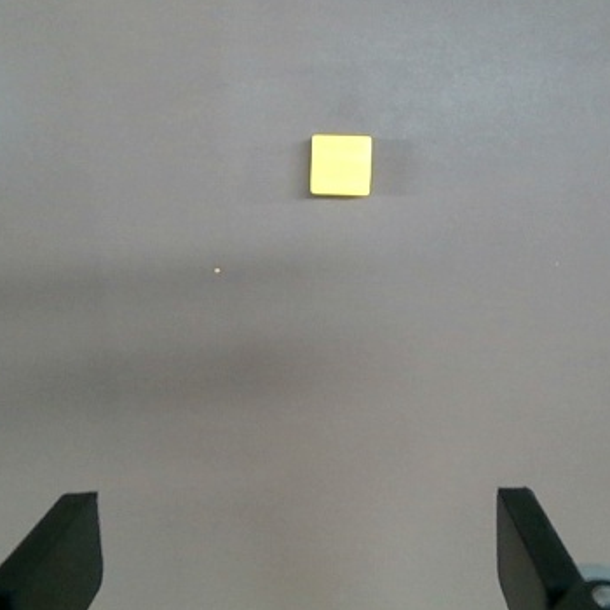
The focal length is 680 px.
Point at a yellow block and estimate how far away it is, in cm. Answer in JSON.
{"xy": [342, 157], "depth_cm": 56.0}
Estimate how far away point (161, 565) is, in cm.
66.3
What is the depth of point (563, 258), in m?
0.616
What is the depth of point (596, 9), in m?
0.584
